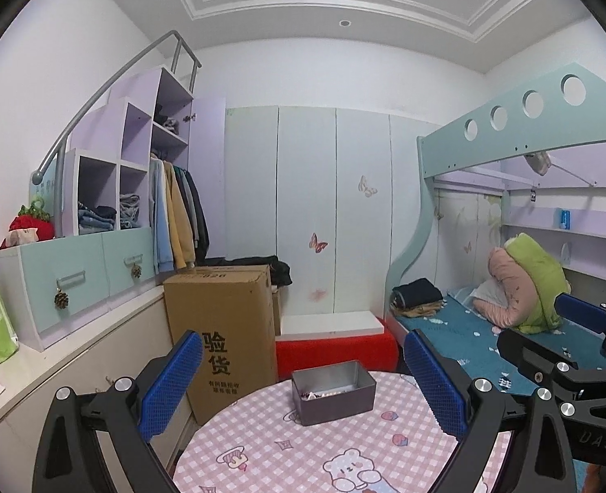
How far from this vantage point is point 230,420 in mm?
377

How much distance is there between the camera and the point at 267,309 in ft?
3.594

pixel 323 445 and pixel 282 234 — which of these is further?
pixel 282 234

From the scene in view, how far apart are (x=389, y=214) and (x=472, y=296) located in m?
0.853

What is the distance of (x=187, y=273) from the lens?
3.675ft

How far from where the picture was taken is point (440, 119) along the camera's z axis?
165.6 cm

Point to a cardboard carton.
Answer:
[223,331]

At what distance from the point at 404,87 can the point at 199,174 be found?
170.1cm

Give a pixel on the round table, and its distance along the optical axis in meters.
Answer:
(304, 470), 0.267 meters

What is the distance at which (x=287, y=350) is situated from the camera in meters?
1.386

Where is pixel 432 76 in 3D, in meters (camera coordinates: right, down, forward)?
(1.113, -1.500, 1.615)

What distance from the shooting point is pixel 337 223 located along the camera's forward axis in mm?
1705

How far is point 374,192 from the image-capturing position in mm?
1688

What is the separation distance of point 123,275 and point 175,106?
130.6 cm

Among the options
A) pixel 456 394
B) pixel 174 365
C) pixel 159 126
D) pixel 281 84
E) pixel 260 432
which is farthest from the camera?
pixel 281 84

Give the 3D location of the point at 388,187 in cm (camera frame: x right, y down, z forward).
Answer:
(60.1, -42.6, 168.6)

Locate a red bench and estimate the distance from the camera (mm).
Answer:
(337,347), 1405 mm

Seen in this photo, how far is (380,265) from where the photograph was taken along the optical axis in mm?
1745

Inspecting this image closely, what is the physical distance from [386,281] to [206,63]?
222.3 cm

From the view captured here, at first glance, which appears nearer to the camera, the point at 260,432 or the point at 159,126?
the point at 260,432

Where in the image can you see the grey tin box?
(333, 392)
